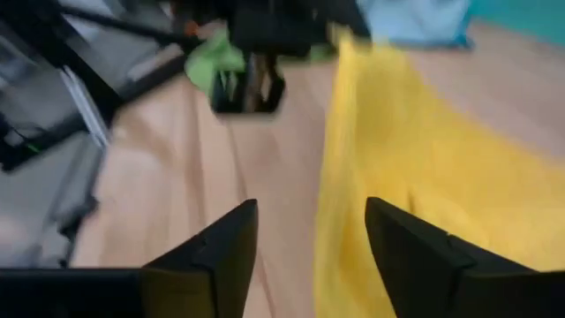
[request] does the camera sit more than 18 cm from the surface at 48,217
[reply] Yes.
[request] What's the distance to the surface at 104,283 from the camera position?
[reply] 3.5 cm.
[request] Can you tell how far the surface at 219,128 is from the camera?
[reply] 38.6 cm.
